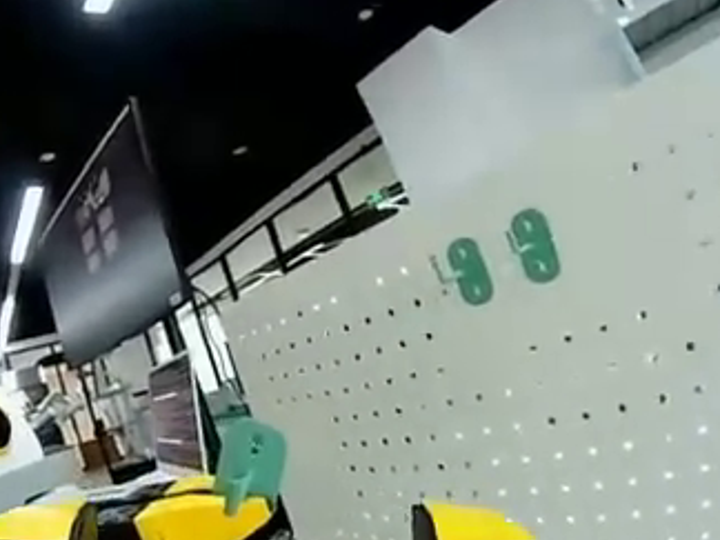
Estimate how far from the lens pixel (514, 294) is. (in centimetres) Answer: roughly 29.3 centimetres
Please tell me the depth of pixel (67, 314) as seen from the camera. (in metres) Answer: roughly 0.918 metres
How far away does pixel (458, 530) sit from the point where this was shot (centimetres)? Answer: roughly 8.4 centimetres
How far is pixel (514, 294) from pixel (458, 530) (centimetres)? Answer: roughly 22.6 centimetres
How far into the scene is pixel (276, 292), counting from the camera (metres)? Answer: roughly 0.448 metres
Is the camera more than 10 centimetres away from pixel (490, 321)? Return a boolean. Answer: true
